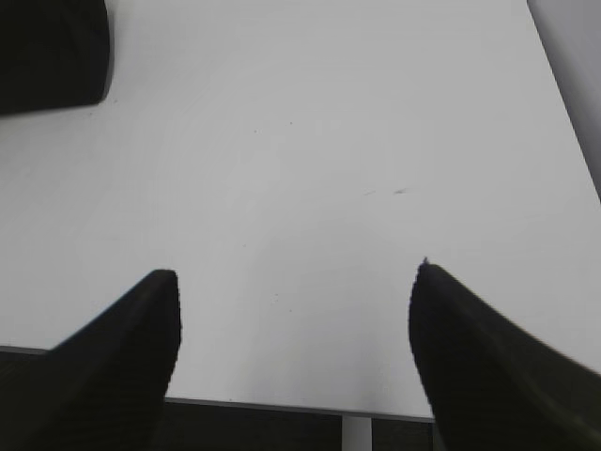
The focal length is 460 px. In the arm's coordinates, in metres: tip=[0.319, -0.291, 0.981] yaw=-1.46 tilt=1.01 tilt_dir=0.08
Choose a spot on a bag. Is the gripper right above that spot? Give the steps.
Bag: pixel (53, 53)
Where the gripper would land: (280, 426)
Error right in the image ≈ -0.193 m
Error up in the image ≈ 0.284 m
Image right, in the arm's axes = (cos(yaw), sin(yaw)) = (cos(-1.46), sin(-1.46)) = (0.111, -0.994)
Image up, in the arm's axes = (-sin(yaw), cos(yaw)) = (0.994, 0.111)
Move = error right × image right + error up × image up = -0.193 × (0.111, -0.994) + 0.284 × (0.994, 0.111) = (0.261, 0.223) m
New position = tip + move = (0.319, -0.291) + (0.261, 0.223) = (0.580, -0.068) m
Length of the move = √(0.261² + 0.223²) = 0.343 m
Lined up (within 0.02 m)? 0.343 ≥ 0.02, so no
